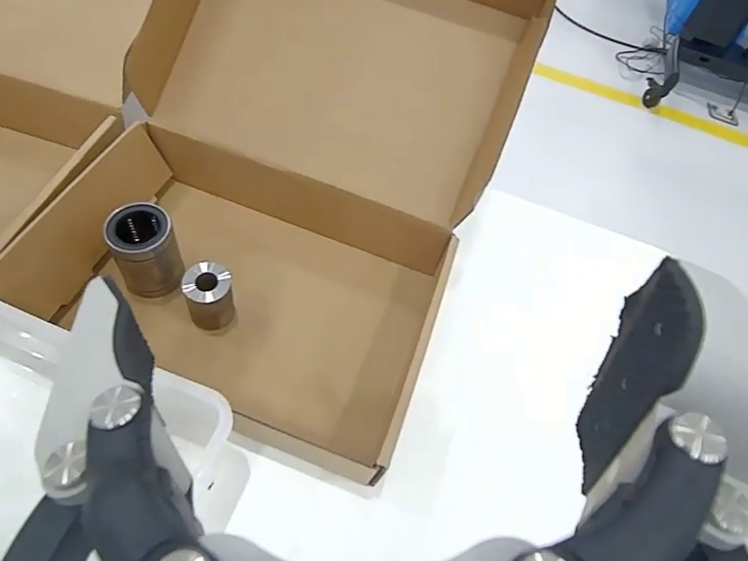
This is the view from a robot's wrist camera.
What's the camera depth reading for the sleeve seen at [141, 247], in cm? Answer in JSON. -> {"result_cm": 37.6}
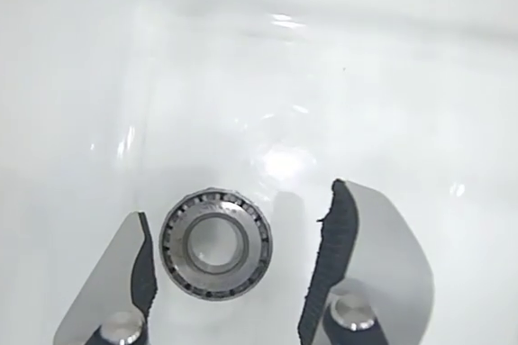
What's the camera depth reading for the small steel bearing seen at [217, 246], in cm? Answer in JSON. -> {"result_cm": 14.5}
